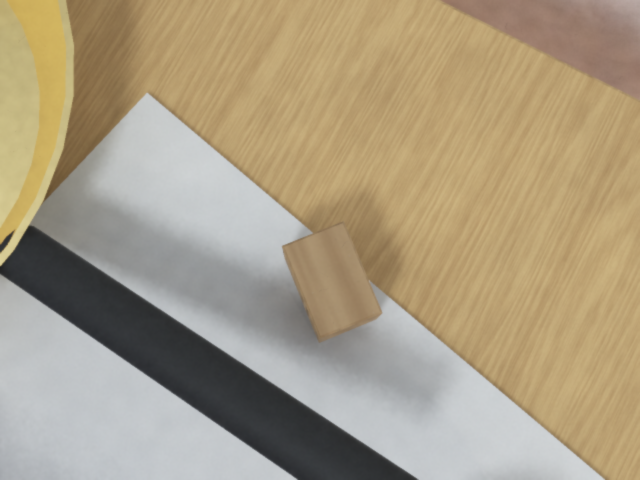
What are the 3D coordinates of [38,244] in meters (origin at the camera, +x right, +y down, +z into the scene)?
(-0.104, 0.002, 0.296)

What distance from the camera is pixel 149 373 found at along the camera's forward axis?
279mm

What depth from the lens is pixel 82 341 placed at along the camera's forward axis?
1.084 feet

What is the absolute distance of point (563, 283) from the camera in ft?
1.112

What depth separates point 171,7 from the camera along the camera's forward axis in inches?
14.15

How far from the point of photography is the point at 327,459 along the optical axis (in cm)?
25.7

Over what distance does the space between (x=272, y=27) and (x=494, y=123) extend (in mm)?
108

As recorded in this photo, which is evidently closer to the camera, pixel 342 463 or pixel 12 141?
pixel 342 463

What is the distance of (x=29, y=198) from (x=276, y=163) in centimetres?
10.2

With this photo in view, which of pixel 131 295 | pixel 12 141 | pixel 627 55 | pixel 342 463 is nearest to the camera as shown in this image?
pixel 342 463

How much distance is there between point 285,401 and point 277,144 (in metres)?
0.125

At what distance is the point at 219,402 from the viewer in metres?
0.268

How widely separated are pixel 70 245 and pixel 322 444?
0.481 feet

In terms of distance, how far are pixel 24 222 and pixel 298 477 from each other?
0.137 meters

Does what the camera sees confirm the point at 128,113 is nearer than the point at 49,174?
No

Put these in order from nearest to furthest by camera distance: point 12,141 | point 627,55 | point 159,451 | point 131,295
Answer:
point 131,295, point 159,451, point 12,141, point 627,55

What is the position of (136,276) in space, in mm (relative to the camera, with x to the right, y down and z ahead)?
(-77, 15, 335)

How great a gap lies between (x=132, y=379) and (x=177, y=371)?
63 millimetres

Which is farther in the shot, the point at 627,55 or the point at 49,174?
the point at 627,55

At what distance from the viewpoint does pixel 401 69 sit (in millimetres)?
355

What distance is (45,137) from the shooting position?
12.79 inches

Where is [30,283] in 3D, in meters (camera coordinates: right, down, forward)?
(-0.106, 0.016, 0.292)

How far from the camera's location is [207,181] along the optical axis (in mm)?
343
